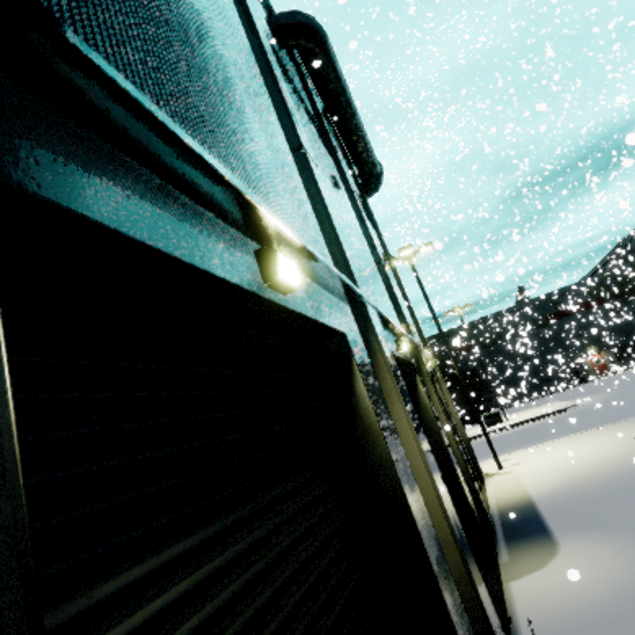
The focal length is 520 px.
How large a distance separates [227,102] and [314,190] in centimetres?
280

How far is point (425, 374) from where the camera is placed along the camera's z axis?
48.2 feet

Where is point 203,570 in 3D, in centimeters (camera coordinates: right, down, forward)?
(-51, 109, 238)

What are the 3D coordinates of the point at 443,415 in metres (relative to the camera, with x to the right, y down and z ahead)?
(3.21, 2.47, 14.45)

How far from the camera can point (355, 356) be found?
6.07 meters

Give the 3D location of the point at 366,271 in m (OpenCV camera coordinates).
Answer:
(1.03, -1.07, 11.67)

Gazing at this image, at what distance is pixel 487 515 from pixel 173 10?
13406mm

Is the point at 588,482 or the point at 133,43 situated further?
the point at 588,482

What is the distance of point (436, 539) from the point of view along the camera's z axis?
6.49m

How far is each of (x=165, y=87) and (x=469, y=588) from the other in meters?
6.18

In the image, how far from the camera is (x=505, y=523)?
47.8 feet

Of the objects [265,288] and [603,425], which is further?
[603,425]

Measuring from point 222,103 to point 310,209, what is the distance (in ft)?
9.38

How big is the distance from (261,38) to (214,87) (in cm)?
446

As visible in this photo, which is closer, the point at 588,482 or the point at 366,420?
the point at 366,420

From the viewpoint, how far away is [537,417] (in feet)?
133

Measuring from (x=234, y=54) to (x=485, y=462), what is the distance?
23905 mm

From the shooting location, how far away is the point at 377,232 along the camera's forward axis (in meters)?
23.7

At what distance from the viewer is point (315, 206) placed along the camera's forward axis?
294 inches

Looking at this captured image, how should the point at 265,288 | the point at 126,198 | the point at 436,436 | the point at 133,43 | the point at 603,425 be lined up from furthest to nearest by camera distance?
the point at 603,425, the point at 436,436, the point at 265,288, the point at 133,43, the point at 126,198

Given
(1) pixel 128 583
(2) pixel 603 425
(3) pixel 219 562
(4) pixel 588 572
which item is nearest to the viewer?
(1) pixel 128 583

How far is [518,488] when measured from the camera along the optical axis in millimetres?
18148

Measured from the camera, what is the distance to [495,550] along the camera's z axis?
42.6ft
